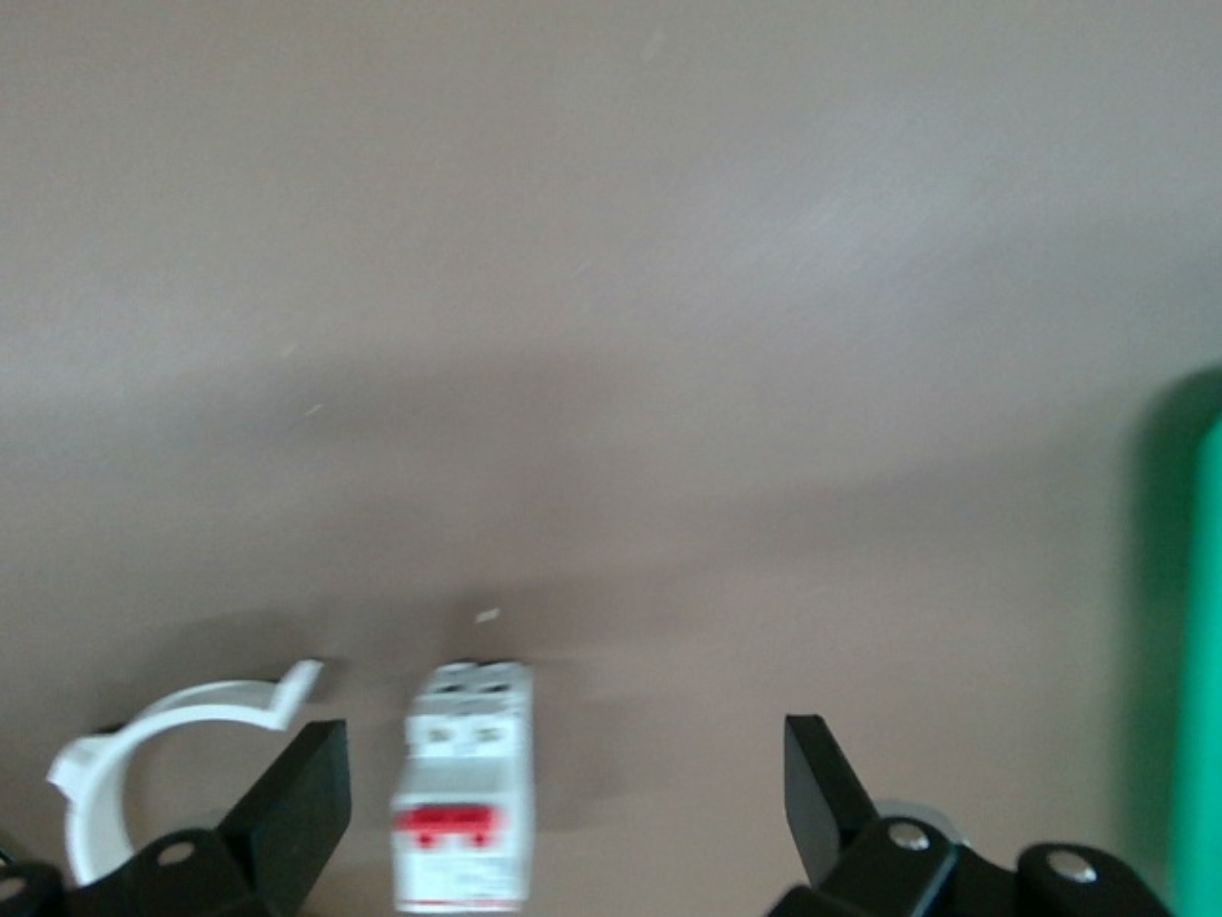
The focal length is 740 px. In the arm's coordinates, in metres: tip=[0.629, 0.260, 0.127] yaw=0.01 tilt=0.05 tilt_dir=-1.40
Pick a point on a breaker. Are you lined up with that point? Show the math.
Breaker: pixel (463, 812)
Going straight down, the gripper lands at: (581, 558)
Error right in the image: about -0.039 m
Error up in the image: about -0.065 m
Image right, in the arm's axes = (cos(yaw), sin(yaw)) = (cos(0.01), sin(0.01)) = (1.000, 0.010)
Image up, in the arm's axes = (-sin(yaw), cos(yaw)) = (-0.010, 1.000)
Move = error right * image right + error up * image up = -0.039 * (1.000, 0.010) + (-0.065) * (-0.010, 1.000) = (-0.038, -0.065) m
Target = tip + move = (0.629, 0.260) + (-0.038, -0.065) = (0.591, 0.195) m
Distance to move = sqrt((-0.038)^2 + (-0.065)^2) = 0.075 m
Lined up (within 0.02 m)? 0.075 >= 0.02, so no
